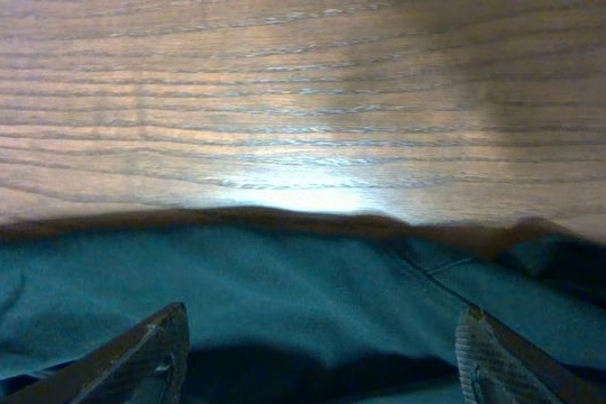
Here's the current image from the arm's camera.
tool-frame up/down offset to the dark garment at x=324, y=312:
0.05 meters down
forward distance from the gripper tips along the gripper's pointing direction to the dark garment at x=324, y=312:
0.06 meters
